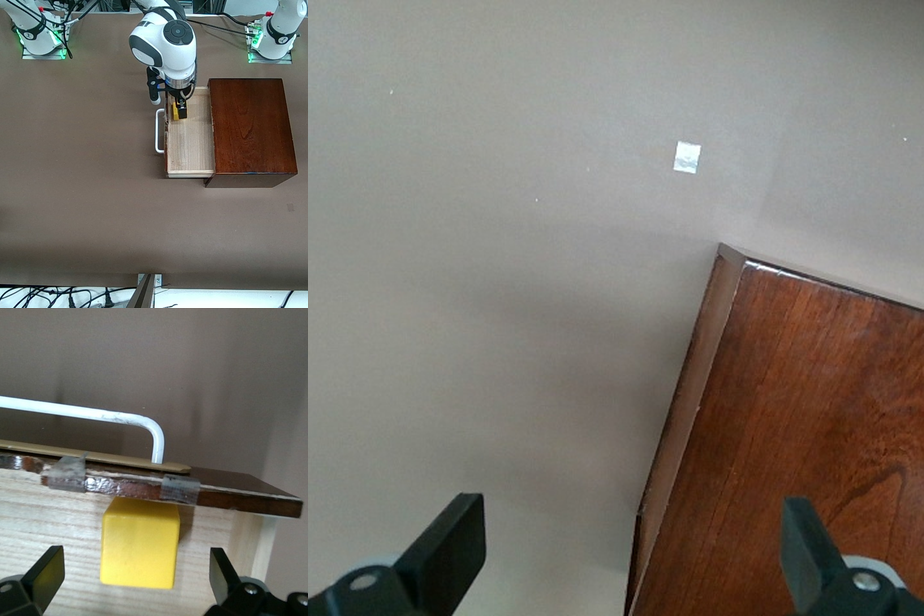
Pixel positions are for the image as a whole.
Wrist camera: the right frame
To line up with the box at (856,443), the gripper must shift right.
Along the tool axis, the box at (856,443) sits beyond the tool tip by 20.0 cm.
